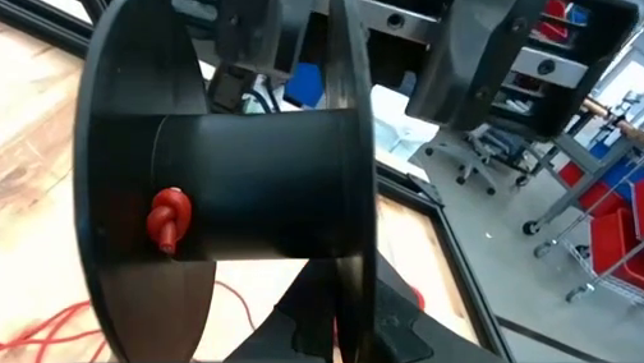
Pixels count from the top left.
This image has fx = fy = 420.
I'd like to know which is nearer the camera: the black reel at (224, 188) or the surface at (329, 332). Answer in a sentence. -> Looking at the black reel at (224, 188) and the surface at (329, 332), what sits nearer the lens is the surface at (329, 332).
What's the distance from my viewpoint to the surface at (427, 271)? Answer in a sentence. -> The camera is separated from the surface at (427, 271) by 0.537 metres.
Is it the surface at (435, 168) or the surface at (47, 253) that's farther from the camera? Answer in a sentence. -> In terms of distance to the camera, between the surface at (435, 168) and the surface at (47, 253) the larger belongs to the surface at (435, 168).
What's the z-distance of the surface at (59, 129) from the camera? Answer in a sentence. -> The surface at (59, 129) appears at a camera distance of 0.394 metres.
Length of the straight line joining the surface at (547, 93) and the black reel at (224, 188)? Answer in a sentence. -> A straight line from the surface at (547, 93) to the black reel at (224, 188) would be 0.150 metres long.
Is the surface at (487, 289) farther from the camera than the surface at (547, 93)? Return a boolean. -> true
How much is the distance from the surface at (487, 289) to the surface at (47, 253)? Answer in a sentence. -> Going straight from the surface at (487, 289) to the surface at (47, 253) covers 2.347 metres.
